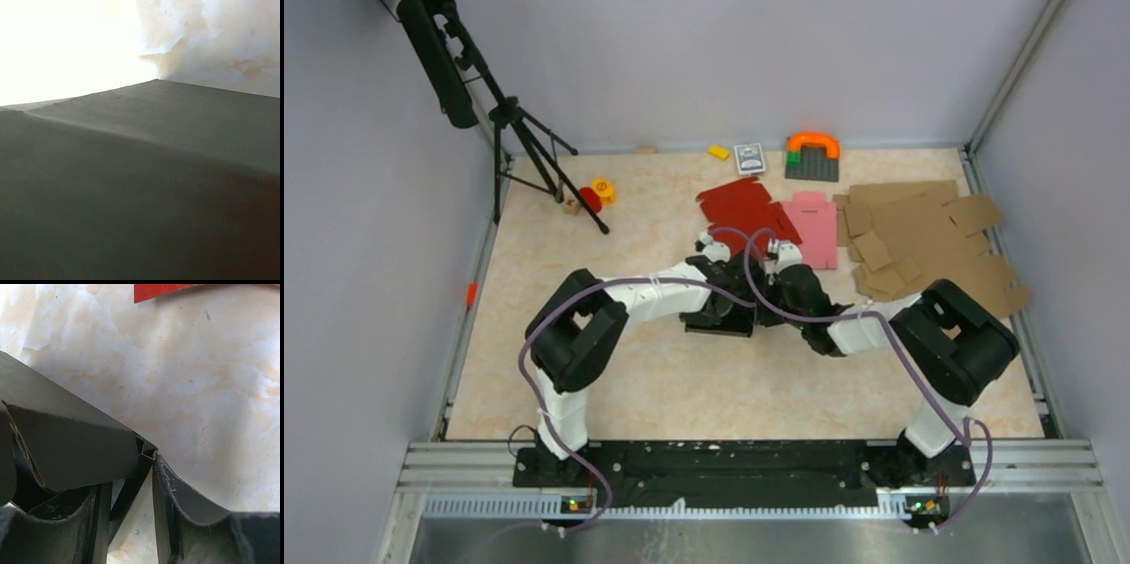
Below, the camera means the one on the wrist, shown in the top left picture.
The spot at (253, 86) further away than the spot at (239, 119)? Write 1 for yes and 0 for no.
1
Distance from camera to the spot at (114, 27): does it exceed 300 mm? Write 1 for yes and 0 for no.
0
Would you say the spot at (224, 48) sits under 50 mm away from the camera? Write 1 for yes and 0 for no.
0
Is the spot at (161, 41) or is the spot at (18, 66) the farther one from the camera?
spot at (18, 66)
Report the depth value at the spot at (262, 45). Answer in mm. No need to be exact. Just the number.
116
